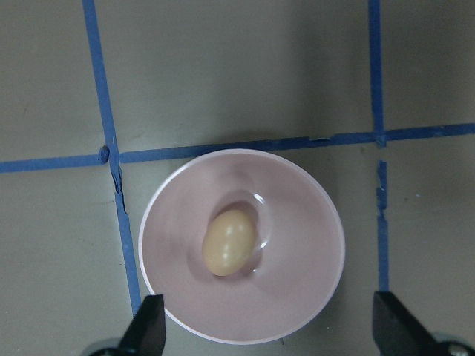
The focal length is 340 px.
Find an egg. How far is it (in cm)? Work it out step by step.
Position in the image: (230, 237)
Edges: (218, 275), (239, 210)
Size in the image = sqrt((239 - 218)^2 + (275 - 210)^2) = 68 px
Physical size ≈ 5.4 cm
Distance from the camera = focal length * physical size / size in the image = 340 * 5.4 / 68 = 27.0 cm
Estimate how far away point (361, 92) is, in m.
0.274
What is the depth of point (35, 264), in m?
0.295
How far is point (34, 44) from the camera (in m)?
0.263
